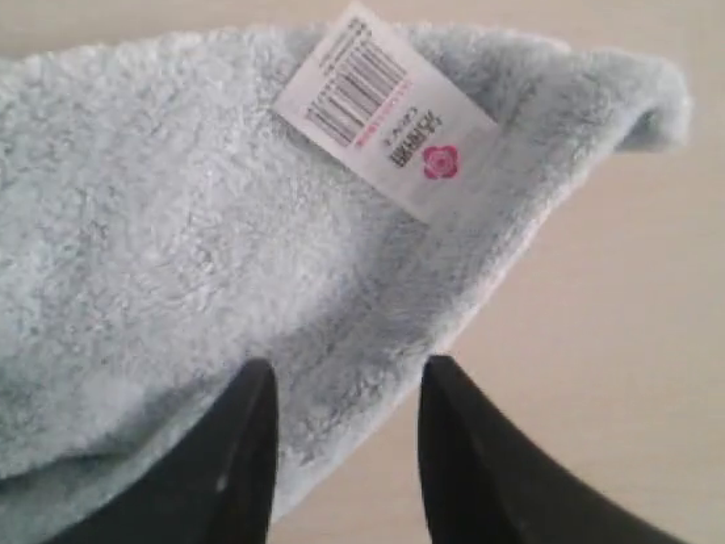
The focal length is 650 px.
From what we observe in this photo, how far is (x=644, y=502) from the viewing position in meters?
0.187

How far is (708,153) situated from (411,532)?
130 mm

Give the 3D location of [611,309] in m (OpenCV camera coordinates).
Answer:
(0.066, 0.010, 0.176)

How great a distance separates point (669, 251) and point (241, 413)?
0.423 feet

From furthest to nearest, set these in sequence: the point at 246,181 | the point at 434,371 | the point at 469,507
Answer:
the point at 246,181 > the point at 434,371 > the point at 469,507

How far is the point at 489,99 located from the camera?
0.159 metres

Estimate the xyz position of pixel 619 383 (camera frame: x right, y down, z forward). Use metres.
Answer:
(0.069, 0.030, 0.180)

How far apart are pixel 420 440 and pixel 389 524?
90mm

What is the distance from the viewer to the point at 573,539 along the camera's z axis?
68mm

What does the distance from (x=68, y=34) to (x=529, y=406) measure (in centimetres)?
15.3

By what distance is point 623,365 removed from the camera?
0.179 m

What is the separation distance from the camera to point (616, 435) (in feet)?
0.601

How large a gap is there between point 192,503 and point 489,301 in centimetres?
11.5

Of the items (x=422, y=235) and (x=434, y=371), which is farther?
(x=422, y=235)

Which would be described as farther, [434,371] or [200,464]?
[434,371]

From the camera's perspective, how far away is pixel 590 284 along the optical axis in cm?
17.4

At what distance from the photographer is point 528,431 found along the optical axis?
0.598 ft

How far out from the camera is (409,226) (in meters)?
0.163

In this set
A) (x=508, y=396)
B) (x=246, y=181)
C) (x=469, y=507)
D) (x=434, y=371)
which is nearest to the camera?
(x=469, y=507)

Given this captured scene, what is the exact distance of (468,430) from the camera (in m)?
0.092

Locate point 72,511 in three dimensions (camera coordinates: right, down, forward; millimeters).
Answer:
(-68, 56, 156)
